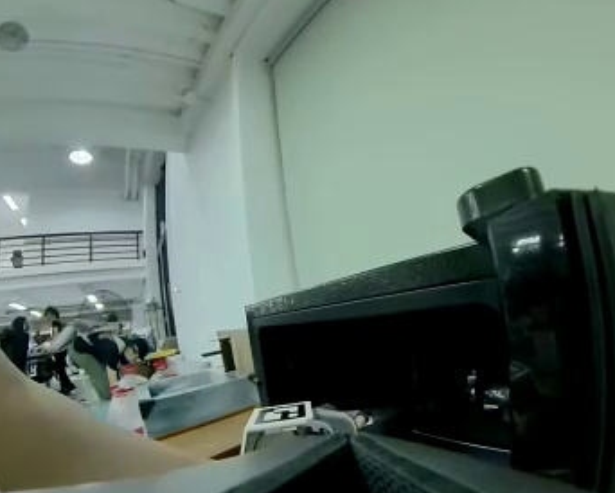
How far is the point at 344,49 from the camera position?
1.101 meters

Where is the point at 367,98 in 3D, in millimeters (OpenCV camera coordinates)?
(211, -565, 981)

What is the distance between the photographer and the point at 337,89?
44.25 inches

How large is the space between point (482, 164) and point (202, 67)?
6.798ft

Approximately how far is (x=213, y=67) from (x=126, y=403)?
7.461ft

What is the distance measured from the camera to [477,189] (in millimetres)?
91

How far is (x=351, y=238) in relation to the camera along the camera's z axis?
1022 millimetres

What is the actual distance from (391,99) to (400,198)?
359 mm

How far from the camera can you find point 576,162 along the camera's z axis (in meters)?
0.437

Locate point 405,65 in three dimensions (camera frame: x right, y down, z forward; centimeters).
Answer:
(30.9, -62.9, 83.9)

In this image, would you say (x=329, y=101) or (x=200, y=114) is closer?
(x=329, y=101)

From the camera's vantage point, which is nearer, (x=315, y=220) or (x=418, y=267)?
(x=418, y=267)

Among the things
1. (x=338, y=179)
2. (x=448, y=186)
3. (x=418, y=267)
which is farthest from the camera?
(x=338, y=179)

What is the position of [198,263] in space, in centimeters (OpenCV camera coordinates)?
(-81.4, 10.9, 200.5)

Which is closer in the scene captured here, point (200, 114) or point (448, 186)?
point (448, 186)

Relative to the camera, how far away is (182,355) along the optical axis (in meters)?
2.774

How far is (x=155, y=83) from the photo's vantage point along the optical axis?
1.998m

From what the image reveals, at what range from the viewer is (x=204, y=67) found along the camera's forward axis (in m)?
1.829

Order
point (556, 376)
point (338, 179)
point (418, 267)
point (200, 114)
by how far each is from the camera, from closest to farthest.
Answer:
point (556, 376), point (418, 267), point (338, 179), point (200, 114)

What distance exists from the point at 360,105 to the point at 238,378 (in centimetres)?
119.6

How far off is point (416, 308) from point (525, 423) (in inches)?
3.78

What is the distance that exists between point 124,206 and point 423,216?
701.8 cm

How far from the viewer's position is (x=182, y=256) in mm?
2505
